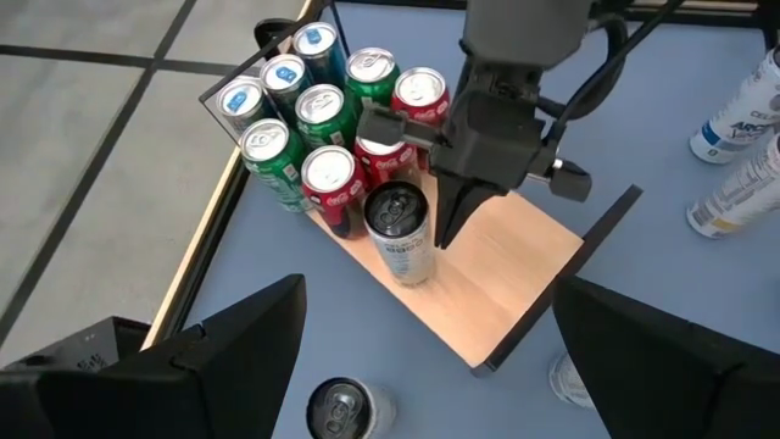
sideways offset of the tall pale can at pixel <400, 232> from fingertips (cm; positive means right): -0.5
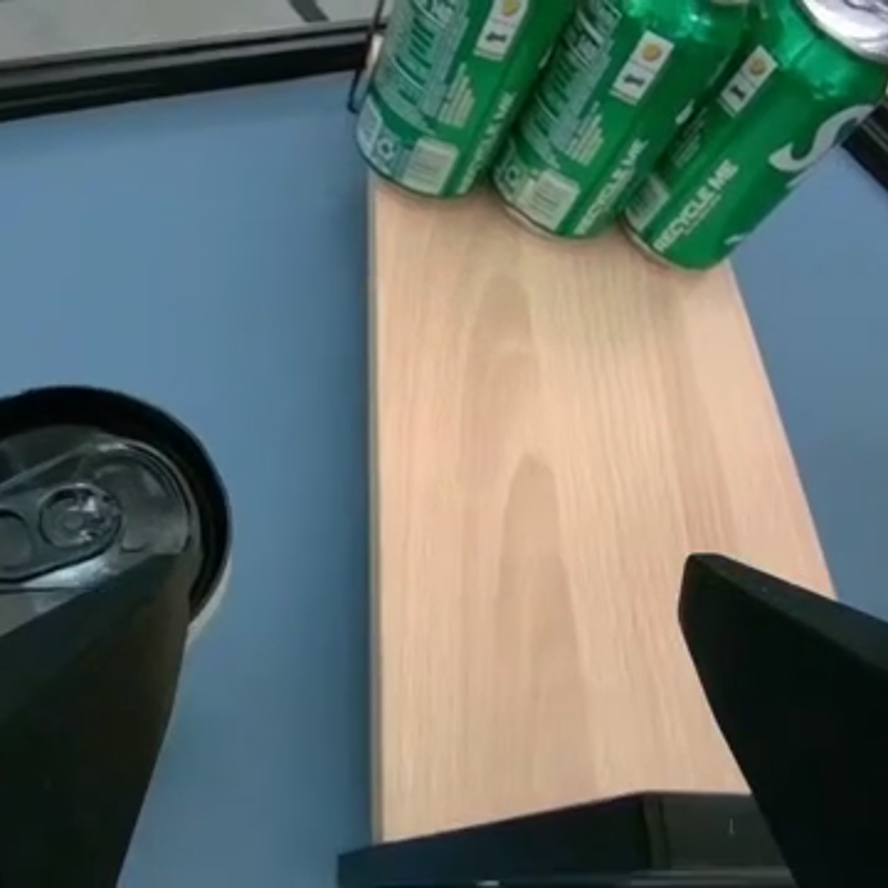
sideways offset of the black-rimmed can at pixel <60, 524> from fingertips (cm; use signs: + is right): -6.1
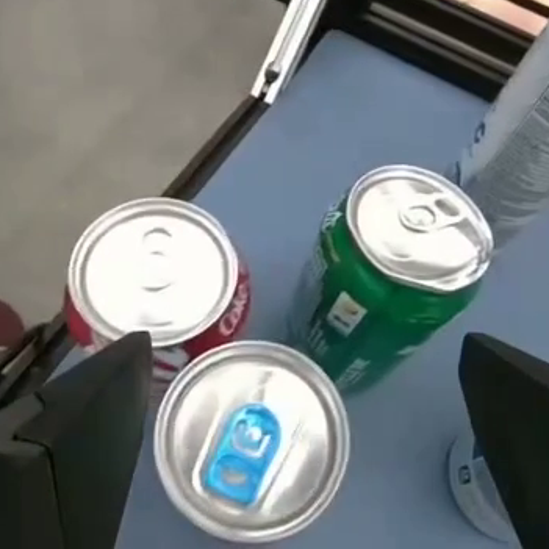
sideways offset of the red can at pixel <152, 276> from fingertips (cm; use signs: + is right): -4.5
